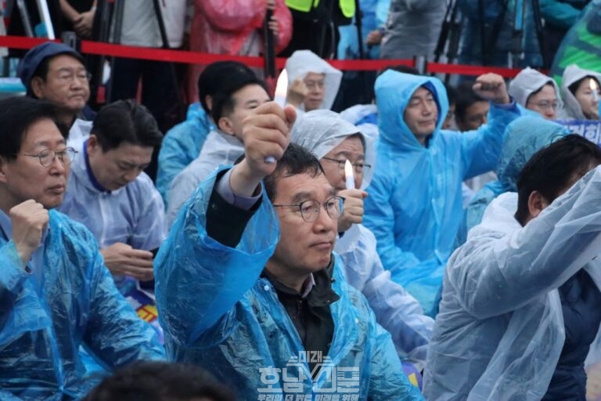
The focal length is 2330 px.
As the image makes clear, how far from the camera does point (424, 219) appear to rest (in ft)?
39.5

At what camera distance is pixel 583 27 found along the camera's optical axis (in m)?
16.6

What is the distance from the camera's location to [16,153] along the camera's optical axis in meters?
7.31

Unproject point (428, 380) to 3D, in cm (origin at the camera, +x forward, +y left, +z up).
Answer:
(733, -40, -56)

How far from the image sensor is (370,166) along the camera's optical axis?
9820mm

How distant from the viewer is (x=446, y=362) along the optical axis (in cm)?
709

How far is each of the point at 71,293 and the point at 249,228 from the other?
7.93 ft

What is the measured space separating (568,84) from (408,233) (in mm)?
3539

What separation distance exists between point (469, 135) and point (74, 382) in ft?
19.9

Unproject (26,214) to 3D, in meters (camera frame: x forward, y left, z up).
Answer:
(6.55, 0.77, -0.04)

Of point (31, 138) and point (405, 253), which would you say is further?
point (405, 253)

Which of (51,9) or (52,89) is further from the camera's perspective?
(51,9)

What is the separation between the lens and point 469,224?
998cm

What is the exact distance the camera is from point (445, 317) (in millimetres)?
7090

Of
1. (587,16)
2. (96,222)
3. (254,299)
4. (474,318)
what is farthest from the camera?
(587,16)

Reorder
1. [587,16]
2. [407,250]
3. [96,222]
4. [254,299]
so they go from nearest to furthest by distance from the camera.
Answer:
1. [254,299]
2. [96,222]
3. [407,250]
4. [587,16]

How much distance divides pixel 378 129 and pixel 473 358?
5934mm

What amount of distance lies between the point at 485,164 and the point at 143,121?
3415mm

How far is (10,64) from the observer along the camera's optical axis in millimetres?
13945

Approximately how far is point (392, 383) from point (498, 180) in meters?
4.62

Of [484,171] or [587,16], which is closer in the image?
[484,171]

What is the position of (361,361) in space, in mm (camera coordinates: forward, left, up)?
(5969, -157, -412)

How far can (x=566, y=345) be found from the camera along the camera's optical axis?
686cm
